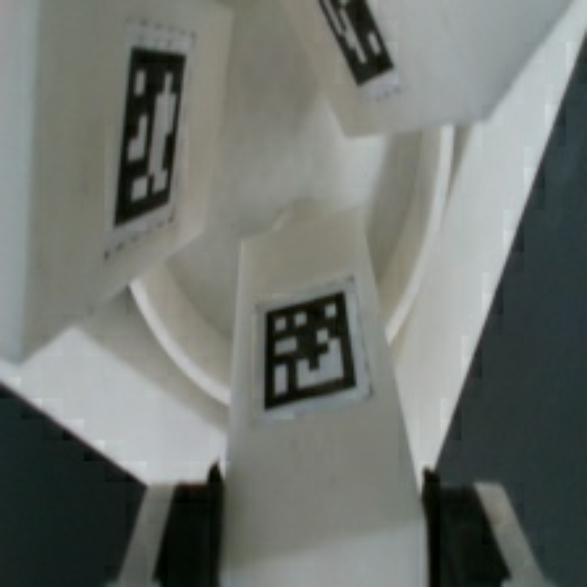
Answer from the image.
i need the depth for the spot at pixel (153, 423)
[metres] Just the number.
0.135

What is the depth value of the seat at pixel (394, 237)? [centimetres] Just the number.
13.7

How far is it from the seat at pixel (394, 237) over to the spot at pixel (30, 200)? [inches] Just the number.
4.1

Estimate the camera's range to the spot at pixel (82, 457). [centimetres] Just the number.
17.2

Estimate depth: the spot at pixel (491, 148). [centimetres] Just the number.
11.9

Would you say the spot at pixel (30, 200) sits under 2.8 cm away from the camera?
No.

